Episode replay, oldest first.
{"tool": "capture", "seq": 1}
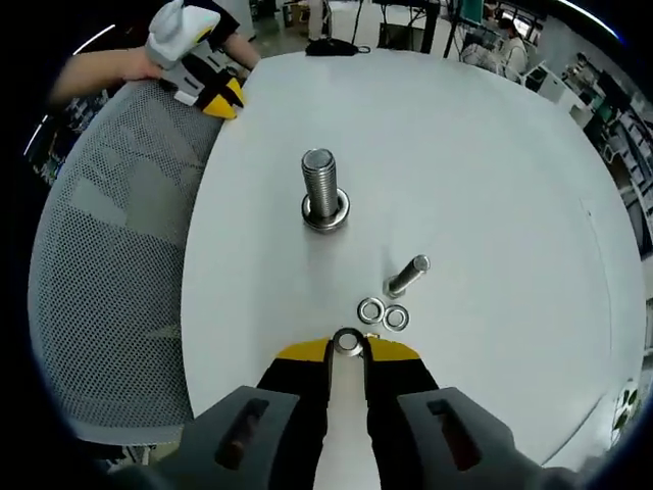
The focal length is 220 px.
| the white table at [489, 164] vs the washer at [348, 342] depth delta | 3 in |
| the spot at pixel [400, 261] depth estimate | 6 in |
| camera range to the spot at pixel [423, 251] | 6 in |
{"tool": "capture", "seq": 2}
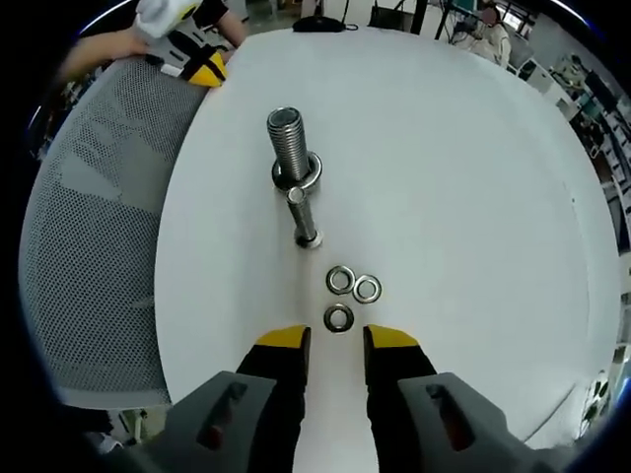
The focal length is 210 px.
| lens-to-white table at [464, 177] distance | 6 in |
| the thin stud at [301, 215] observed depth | 4 in |
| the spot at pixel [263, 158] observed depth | 7 in |
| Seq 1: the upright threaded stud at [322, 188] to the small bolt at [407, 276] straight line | 3 in |
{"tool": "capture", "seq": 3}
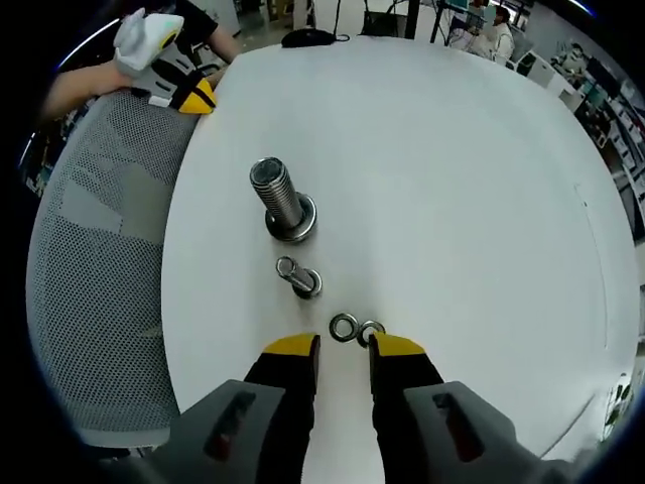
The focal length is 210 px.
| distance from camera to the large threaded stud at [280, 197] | 4 in |
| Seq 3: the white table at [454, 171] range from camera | 7 in |
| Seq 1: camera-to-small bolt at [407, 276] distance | 4 in |
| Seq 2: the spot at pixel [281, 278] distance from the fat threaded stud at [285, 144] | 3 in |
